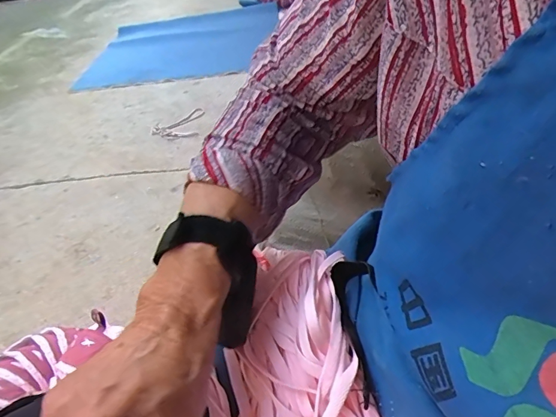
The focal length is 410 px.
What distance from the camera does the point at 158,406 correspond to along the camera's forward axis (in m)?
0.197

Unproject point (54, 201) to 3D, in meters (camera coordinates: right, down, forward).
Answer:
(-0.669, -0.022, 1.239)

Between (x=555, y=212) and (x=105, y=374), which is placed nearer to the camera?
(x=555, y=212)

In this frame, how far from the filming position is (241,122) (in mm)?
304

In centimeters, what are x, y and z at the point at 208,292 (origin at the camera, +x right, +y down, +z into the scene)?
(-4.0, 4.8, 23.8)

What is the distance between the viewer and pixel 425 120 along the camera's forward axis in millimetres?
227

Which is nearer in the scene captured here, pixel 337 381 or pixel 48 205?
pixel 337 381

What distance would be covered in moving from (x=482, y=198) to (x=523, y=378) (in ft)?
0.271

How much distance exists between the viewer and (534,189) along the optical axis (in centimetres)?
16.5

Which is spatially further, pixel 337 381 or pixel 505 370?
pixel 337 381

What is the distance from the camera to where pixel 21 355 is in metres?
0.672

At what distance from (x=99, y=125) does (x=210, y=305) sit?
1.571 m

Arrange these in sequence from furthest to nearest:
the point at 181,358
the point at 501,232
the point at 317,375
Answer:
the point at 317,375 > the point at 181,358 > the point at 501,232

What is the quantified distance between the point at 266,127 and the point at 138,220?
3.054ft

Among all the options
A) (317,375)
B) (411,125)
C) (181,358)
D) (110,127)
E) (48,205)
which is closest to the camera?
(181,358)

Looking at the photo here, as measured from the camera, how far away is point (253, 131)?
11.75 inches

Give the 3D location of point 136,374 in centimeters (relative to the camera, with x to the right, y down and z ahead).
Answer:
(-6.8, 8.1, 20.0)

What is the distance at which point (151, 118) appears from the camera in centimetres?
166.1

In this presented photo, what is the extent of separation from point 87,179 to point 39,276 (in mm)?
420

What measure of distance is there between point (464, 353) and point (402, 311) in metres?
0.047

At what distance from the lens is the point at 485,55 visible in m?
0.183

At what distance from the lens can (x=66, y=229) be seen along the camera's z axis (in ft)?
3.694

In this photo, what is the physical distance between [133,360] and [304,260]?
177mm
